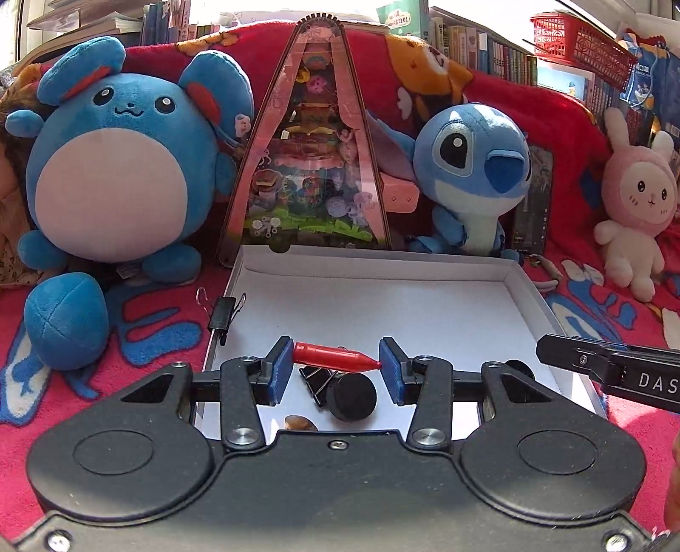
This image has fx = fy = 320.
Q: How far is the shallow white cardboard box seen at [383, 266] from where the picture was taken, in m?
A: Roughly 0.315 m.
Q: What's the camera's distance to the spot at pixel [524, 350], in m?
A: I'd estimate 0.263 m.
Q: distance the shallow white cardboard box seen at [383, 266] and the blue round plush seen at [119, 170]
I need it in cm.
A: About 25.7 cm apart.
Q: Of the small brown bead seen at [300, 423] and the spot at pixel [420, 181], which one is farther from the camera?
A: Looks like the spot at pixel [420, 181].
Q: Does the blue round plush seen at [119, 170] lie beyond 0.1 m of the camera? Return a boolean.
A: true
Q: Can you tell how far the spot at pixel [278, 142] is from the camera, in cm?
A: Estimated at 26.4 cm.
